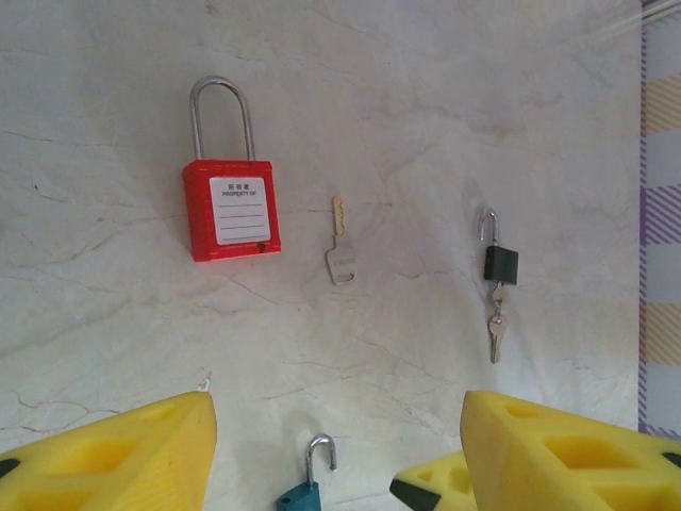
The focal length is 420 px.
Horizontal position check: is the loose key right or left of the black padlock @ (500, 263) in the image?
Left

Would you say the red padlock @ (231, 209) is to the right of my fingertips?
No

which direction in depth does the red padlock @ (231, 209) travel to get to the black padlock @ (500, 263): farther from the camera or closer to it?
Farther

